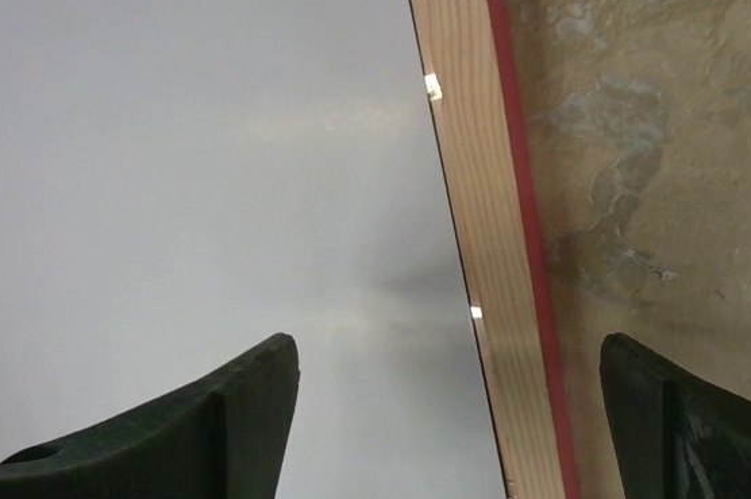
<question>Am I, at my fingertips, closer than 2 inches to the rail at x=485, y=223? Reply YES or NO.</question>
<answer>YES.</answer>
